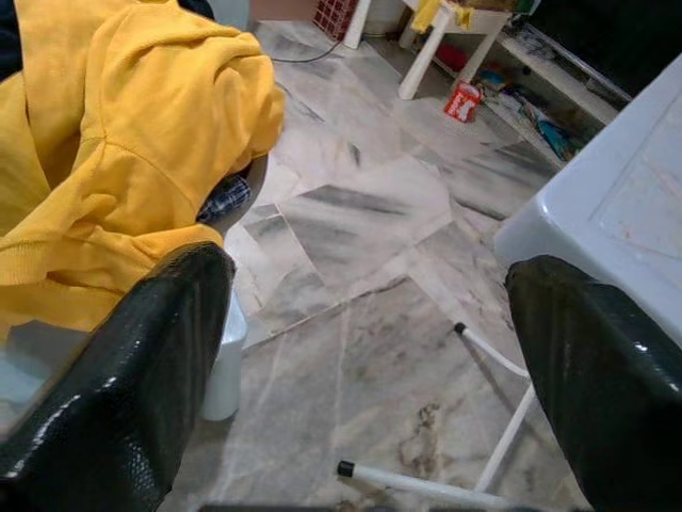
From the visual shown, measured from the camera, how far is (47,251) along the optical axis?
21.8cm

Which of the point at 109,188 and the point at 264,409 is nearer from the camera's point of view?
the point at 109,188

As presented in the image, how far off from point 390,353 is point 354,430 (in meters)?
0.217

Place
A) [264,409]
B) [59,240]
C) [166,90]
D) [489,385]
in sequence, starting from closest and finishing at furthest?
[59,240] < [166,90] < [264,409] < [489,385]

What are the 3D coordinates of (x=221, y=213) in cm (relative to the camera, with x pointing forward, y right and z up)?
(32.1, -8.8, 2.9)

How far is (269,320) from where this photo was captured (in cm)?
99.8

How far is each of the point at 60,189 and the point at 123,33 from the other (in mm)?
125

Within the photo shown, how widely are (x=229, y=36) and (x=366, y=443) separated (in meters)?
0.803

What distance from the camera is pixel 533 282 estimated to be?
0.293ft

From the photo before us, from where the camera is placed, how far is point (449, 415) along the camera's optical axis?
1.007 metres

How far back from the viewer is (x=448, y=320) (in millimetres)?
1190

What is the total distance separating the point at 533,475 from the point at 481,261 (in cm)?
63.1

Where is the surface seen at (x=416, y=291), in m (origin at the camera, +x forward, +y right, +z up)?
(1.215, 0.216, -0.108)

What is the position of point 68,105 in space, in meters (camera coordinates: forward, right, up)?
(0.258, -0.162, 0.089)

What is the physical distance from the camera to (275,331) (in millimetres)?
987

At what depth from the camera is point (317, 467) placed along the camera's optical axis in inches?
33.10

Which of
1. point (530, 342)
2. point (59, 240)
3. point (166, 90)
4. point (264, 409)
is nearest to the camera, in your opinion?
point (530, 342)

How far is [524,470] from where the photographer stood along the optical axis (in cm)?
99.1

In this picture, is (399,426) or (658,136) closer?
(658,136)

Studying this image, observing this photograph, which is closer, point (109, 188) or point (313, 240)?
point (109, 188)

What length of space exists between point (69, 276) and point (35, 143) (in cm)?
8.1

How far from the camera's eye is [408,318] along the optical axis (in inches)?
45.09

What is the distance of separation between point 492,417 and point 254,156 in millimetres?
943
